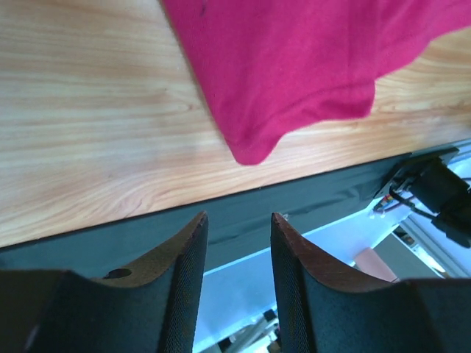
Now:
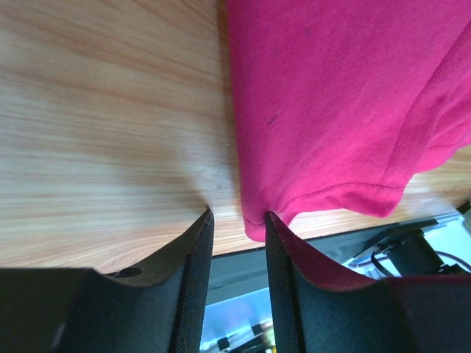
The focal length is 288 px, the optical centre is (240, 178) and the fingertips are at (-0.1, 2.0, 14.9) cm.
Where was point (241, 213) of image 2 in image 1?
[224, 139]
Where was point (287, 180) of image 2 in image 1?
[253, 92]
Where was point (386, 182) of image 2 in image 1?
[354, 78]
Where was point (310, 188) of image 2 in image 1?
[282, 101]
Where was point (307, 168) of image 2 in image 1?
[269, 76]
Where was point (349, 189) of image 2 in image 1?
[323, 98]
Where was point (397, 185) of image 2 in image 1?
[366, 80]
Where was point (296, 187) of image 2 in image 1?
[267, 101]
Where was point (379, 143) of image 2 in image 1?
[332, 37]
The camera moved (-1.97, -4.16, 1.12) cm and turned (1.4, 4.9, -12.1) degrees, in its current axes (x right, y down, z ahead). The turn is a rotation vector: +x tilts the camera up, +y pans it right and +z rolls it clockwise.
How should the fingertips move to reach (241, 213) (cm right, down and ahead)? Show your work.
Same point in image 1: (224, 139)
Lens distortion: small
Without the rotation = (224, 139) rotated by (-1.4, -4.9, 12.1) degrees = (207, 141)
Shift in y = 141 − 213 = -72 px
Pixels from centre = 141 − 178 = -37 px
Depth = (focal length × move down − pixels from centre × move ahead) / shift = (288 × (-4.16) − (-37) × 1.12) / (-72) = (-1198.08 − (-41.44)) / (-72) = -1156.64 / (-72) = 16.1 cm
Right of the camera = (x − centre x) × depth / focal length = (241 − 240) × 16.1 / 288 = 0.1 cm
Down from the camera = (y − centre y) × depth / focal length = (213 − 178) × 16.1 / 288 = 2.0 cm
Offset = (right, down, depth) − fingertips = (0.1, 2.0, 16.1) − (-0.1, 2.0, 14.9) = (0.2, 0.0, 1.2) cm
Between the fingers? maybe
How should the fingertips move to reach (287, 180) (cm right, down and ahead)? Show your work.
Same point in image 1: (253, 92)
Lens distortion: small
Without the rotation = (253, 92) rotated by (-1.4, -4.9, 12.1) degrees = (245, 102)
Shift in y = 102 − 180 = -78 px
Pixels from centre = 102 − 178 = -76 px
Depth = (focal length × move down − pixels from centre × move ahead) / shift = (288 × (-4.16) − (-76) × 1.12) / (-78) = (-1198.08 − (-85.12)) / (-78) = -1112.96 / (-78) = 14.3 cm
Right of the camera = (x − centre x) × depth / focal length = (287 − 240) × 14.3 / 288 = 2.3 cm
Down from the camera = (y − centre y) × depth / focal length = (180 − 178) × 14.3 / 288 = 0.1 cm
Offset = (right, down, depth) − fingertips = (2.3, 0.1, 14.3) − (-0.1, 2.0, 14.9) = (2.4, -1.9, -0.6) cm
Between the fingers? no
